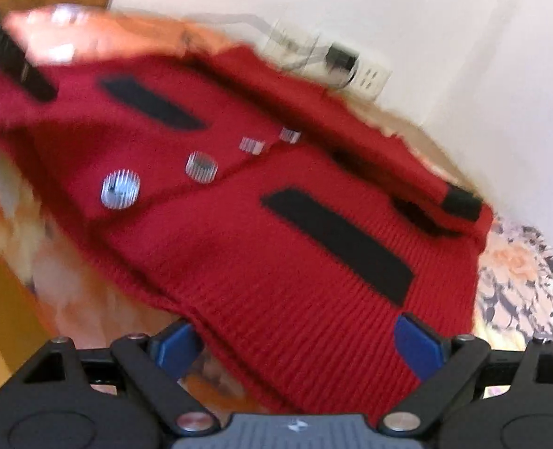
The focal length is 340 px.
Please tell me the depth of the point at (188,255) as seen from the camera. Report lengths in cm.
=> 17.3 centimeters.
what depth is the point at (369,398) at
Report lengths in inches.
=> 5.9 inches.
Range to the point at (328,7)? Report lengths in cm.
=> 60.3 centimeters.
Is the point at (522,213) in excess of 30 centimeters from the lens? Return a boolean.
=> True
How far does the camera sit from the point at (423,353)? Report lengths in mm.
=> 105 millimeters.
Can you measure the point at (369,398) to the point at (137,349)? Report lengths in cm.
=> 11.7 centimeters.
